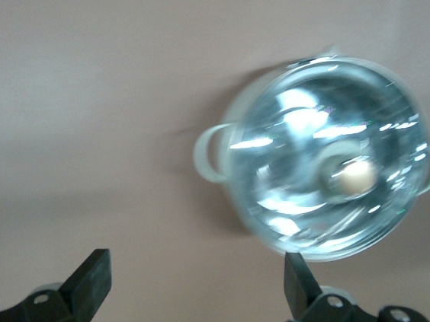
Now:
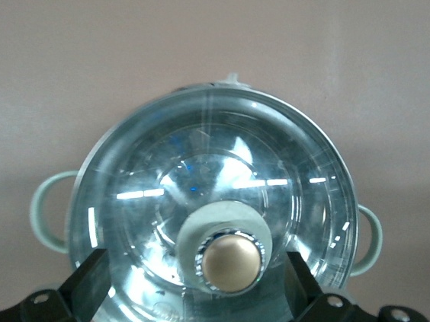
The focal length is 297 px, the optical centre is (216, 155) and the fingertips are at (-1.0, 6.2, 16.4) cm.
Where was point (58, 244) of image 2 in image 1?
[217, 174]
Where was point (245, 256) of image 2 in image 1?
[367, 173]
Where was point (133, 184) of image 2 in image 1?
[275, 132]
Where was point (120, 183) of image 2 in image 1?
[265, 132]
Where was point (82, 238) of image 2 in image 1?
[243, 168]
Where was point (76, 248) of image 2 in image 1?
[239, 175]
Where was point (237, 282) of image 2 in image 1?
[362, 187]
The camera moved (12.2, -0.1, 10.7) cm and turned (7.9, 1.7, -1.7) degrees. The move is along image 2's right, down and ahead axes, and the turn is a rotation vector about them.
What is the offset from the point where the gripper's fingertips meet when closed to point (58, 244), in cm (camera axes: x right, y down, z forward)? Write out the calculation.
In image 1: (217, 174)
Lens distortion: small
Without the rotation = (217, 174) rotated by (-7.9, -1.7, 1.7) degrees = (207, 216)
Parallax in x = 207 − 58 = 149 px
Pixels from centre = 207 − 216 = -9 px
Depth = (focal length × move right − pixels from centre × move ahead) / parallax = (297 × 12.2 − (-9) × 10.7) / 149 = (3623.4 − (-96.3)) / 149 = 3719.7 / 149 = 25.0 cm
Right of the camera ≈ -13.5 cm
Down from the camera ≈ 7.6 cm
From the fingertips = (right, down, depth) − fingertips = (-13.5, 7.6, 25.0) − (-1.0, 6.2, 16.4) = (-12.5, 1.4, 8.6) cm
Would closing now pinch that exact spot? no
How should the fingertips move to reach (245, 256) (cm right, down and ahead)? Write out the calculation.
In image 1: (367, 173)
Lens distortion: small
Without the rotation = (367, 173) rotated by (-7.9, -1.7, 1.7) degrees = (358, 219)
Parallax in x = 358 − 245 = 113 px
Pixels from centre = 358 − 216 = 142 px
Depth = (focal length × move right − pixels from centre × move ahead) / parallax = (297 × 12.2 − 142 × 10.7) / 113 = (3623.4 − 1519.4) / 113 = 2104 / 113 = 18.6 cm
Right of the camera = (x − centre x) × depth / focal length = (245 − 216) × 18.6 / 297 = 1.8 cm
Down from the camera = (y − centre y) × depth / focal length = (256 − 155) × 18.6 / 297 = 6.3 cm
From the fingertips = (right, down, depth) − fingertips = (1.8, 6.3, 18.6) − (-1.0, 6.2, 16.4) = (2.8, 0.1, 2.2) cm
Would closing now pinch that exact spot? no
